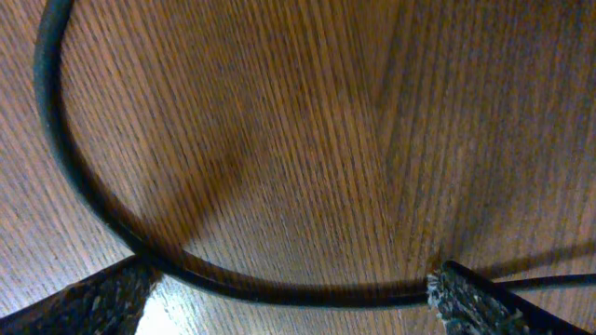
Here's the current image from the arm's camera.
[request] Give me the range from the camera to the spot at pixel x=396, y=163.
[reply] Around 9.1 centimetres.
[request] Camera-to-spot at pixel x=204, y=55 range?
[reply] Depth: 8.0 centimetres.
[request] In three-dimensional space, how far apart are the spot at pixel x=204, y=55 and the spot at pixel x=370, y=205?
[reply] That's roughly 6.5 centimetres.
